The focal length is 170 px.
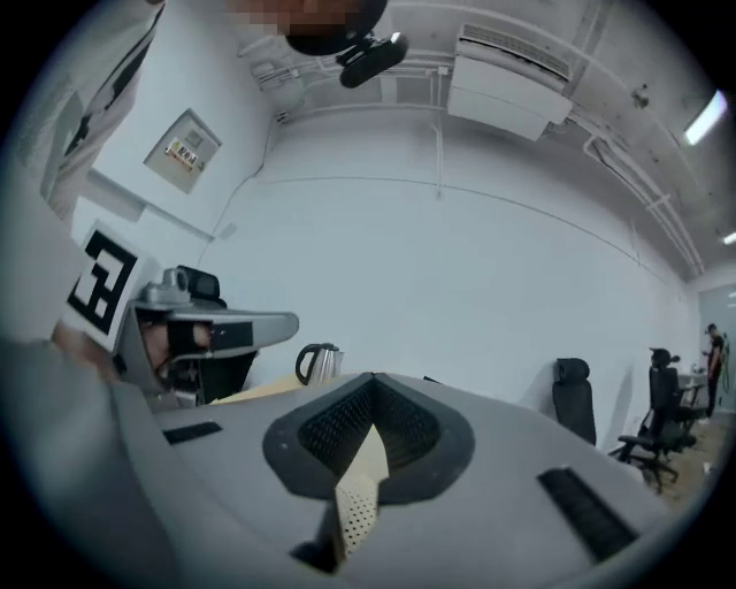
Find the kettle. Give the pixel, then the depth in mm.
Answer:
[320,362], 745 mm

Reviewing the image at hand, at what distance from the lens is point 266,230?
130.0cm

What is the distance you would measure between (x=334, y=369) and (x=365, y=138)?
2005mm

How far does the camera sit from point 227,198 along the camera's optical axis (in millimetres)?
1293

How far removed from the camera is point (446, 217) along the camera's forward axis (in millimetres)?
1098

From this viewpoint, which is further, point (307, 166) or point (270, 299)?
point (307, 166)

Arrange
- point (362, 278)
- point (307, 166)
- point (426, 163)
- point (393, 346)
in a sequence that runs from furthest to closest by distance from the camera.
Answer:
point (307, 166), point (426, 163), point (362, 278), point (393, 346)

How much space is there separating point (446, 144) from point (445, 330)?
1674 millimetres

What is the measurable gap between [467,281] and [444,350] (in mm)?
440

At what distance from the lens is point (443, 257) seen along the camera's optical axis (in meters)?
1.04

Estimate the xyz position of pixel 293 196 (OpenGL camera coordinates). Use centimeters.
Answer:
(-67.1, 83.9, -134.3)

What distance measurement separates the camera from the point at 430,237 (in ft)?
3.55

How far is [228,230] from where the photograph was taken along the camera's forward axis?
1317 millimetres

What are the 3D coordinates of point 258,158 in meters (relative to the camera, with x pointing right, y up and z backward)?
(-1.267, 1.510, -1.472)

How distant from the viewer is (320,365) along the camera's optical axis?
2.433 ft

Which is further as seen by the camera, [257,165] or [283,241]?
[257,165]

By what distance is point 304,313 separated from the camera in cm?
108.3

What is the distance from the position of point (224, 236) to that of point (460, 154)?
229.0 centimetres
